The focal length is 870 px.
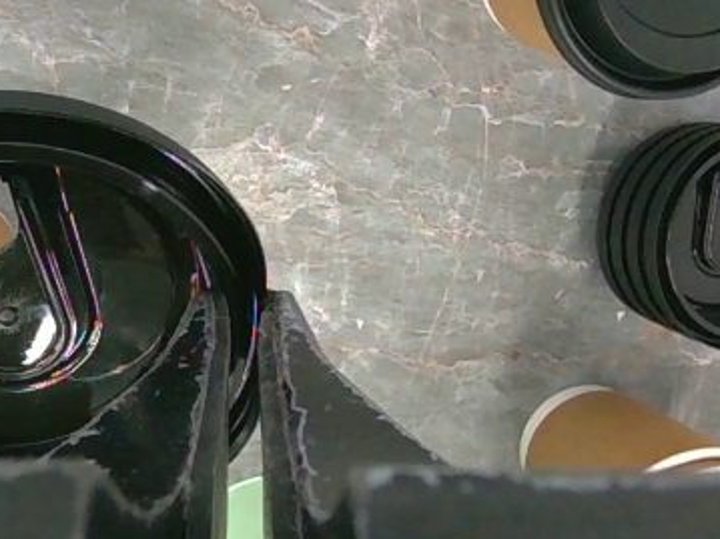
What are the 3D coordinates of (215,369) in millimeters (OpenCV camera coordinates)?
(-18, 12, 107)

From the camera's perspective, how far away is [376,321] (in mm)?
391

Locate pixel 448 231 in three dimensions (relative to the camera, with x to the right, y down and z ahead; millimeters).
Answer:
(37, -17, 387)

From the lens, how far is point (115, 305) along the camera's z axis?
0.150 meters

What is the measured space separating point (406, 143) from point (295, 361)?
0.271m

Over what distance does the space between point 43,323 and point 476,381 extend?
0.941 feet

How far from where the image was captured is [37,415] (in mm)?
154

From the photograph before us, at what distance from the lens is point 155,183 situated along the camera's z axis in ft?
0.415

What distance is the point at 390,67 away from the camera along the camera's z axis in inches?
14.16

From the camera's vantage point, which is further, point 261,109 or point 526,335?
point 526,335

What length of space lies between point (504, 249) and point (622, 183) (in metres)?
0.057

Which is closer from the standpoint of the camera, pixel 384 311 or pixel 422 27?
pixel 422 27

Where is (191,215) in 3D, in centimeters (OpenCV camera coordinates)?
(-2.6, -0.8, 13.0)

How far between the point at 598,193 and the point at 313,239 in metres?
0.130

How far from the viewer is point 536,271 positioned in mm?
402

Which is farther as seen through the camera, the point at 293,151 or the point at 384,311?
the point at 384,311

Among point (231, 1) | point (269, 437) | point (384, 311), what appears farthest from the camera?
point (384, 311)

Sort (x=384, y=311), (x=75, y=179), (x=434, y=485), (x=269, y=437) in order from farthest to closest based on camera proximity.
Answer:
(x=384, y=311)
(x=75, y=179)
(x=269, y=437)
(x=434, y=485)

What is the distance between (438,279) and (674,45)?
0.500 ft

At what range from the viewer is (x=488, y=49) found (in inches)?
14.47

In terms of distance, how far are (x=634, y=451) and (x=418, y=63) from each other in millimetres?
175

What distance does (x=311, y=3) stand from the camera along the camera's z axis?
345mm

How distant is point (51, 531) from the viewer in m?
0.032
